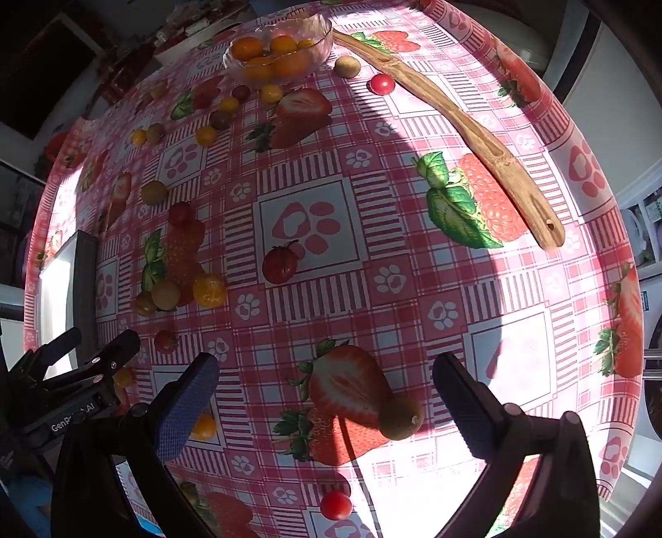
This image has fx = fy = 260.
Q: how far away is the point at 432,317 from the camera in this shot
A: Its depth is about 0.148m.
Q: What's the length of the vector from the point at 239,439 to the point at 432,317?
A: Approximately 0.162m.
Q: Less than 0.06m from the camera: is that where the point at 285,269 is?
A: nope
